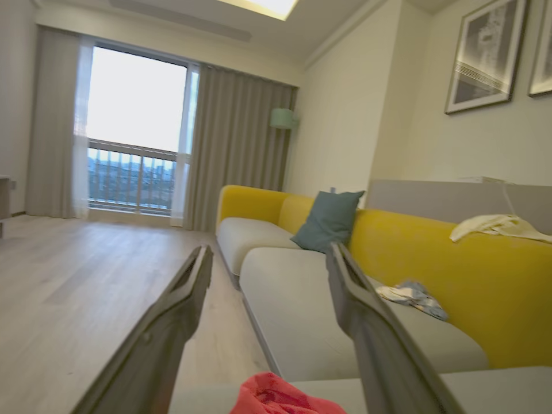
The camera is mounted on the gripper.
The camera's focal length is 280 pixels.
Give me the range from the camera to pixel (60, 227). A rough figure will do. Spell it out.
nine feet
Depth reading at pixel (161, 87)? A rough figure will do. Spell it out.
eleven feet
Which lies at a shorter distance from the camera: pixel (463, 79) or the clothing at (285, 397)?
the clothing at (285, 397)
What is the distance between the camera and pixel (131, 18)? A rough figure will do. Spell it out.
ten feet
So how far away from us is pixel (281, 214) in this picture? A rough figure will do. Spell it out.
nine feet
